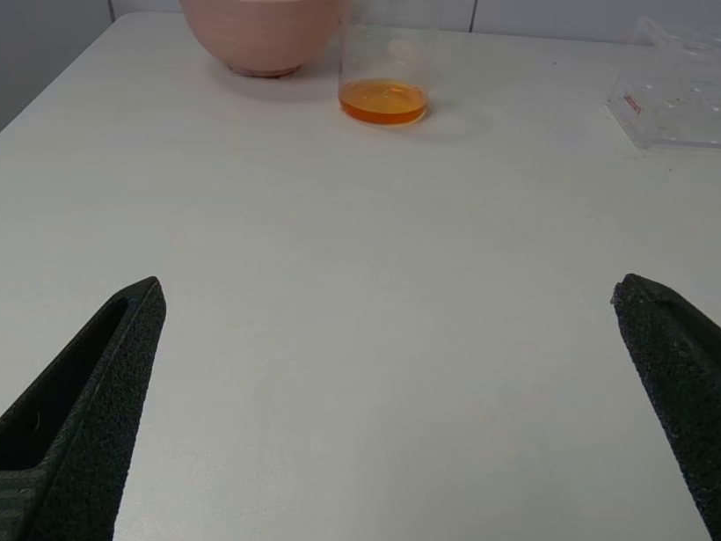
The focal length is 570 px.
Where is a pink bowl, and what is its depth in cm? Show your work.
Location: (265, 36)
Endpoints: (197, 38), (329, 38)
Size in pixels = 329 - 197 = 132 px
True size: about 11.1 cm
Distance from the camera = focal length * true size / size in pixels = 570 * 11.1 / 132 = 47.9 cm
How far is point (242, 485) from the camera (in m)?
0.225
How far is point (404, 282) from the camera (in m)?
0.318
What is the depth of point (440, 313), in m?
0.301
